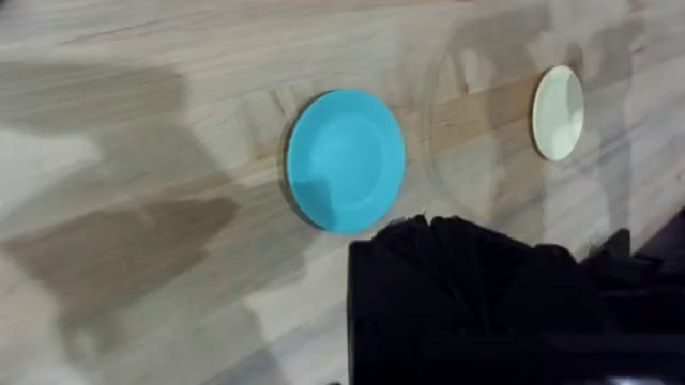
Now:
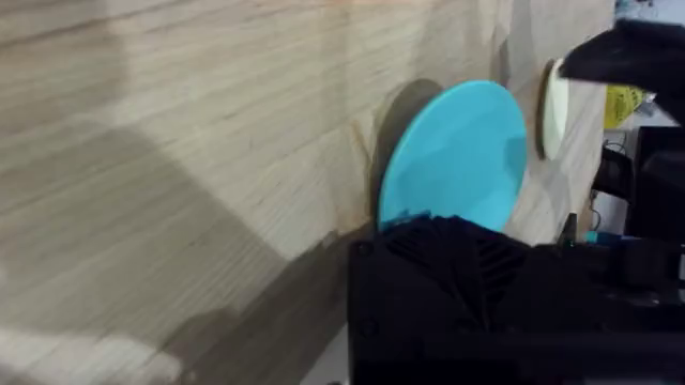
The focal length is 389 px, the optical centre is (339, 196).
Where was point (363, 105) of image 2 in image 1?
[280, 81]
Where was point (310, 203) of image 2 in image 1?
[233, 132]
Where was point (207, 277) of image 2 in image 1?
[160, 153]
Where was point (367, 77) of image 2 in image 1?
[284, 64]
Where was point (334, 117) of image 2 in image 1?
[254, 85]
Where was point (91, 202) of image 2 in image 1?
[105, 103]
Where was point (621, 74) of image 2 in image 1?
moved
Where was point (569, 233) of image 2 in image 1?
[617, 249]
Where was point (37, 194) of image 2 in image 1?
[84, 95]
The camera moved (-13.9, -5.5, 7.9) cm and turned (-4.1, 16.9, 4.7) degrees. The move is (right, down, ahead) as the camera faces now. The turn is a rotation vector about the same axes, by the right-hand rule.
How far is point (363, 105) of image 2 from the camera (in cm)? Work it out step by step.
In image 1: (280, 81)
Lens distortion: small
Corrected for the turn = (280, 81) rotated by (4.1, -16.9, -4.7) degrees = (138, 47)
Parallax in x = 138 - 363 = -225 px
Pixels from centre = 138 - 339 = -201 px
Depth = (focal length * move right - pixels from centre * move ahead) / parallax = (389 * (-13.9) - (-201) * 7.9) / (-225) = (-5407.1 - (-1587.9)) / (-225) = -3819.2 / (-225) = 17.0 cm
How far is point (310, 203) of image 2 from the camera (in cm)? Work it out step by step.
In image 1: (233, 132)
Lens distortion: small
Corrected for the turn = (233, 132) rotated by (4.1, -16.9, -4.7) degrees = (84, 107)
Parallax in x = 84 - 310 = -226 px
Pixels from centre = 84 - 339 = -255 px
Depth = (focal length * move right - pixels from centre * move ahead) / parallax = (389 * (-13.9) - (-255) * 7.9) / (-226) = (-5407.1 - (-2014.5)) / (-226) = -3392.6 / (-226) = 15.0 cm
